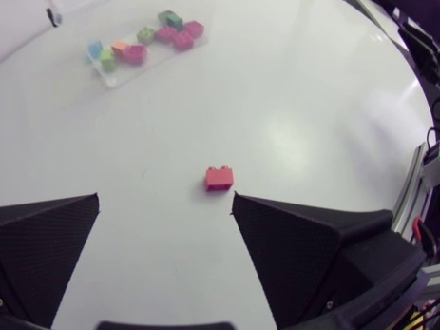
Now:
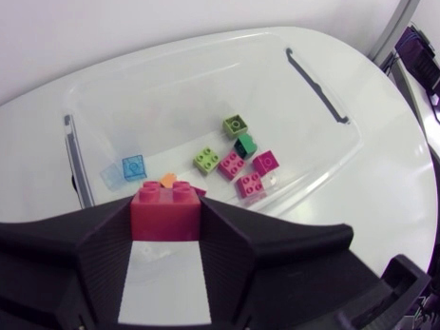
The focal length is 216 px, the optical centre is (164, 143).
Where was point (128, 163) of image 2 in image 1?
[92, 47]
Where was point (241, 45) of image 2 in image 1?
out of view
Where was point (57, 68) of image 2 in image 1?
[41, 26]
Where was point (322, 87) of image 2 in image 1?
out of view
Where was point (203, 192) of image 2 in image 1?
[144, 47]
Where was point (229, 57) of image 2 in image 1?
out of view
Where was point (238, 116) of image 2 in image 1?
[168, 11]
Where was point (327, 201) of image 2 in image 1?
[263, 49]
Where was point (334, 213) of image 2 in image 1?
[275, 56]
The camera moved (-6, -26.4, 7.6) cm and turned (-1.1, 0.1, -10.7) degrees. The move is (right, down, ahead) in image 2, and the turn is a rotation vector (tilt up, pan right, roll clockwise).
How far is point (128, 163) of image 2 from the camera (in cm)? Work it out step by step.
In image 1: (92, 47)
Lens distortion: too large to triangulate
Estimated depth ≈ 31.9 cm
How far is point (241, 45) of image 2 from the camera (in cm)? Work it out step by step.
In image 1: out of view, so can't triangulate
Estimated depth ≈ 23.2 cm
